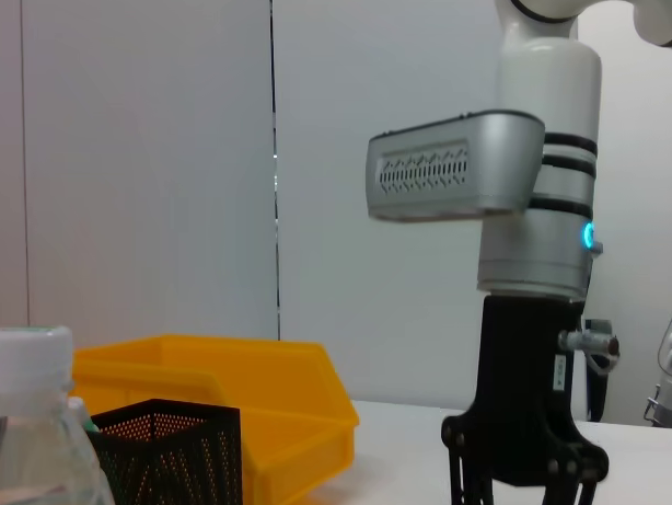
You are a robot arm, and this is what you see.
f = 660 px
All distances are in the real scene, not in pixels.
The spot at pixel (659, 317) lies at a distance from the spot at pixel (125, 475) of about 231 centimetres.
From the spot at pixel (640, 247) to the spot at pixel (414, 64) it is 178 centimetres.
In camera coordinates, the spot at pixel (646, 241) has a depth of 233 centimetres.
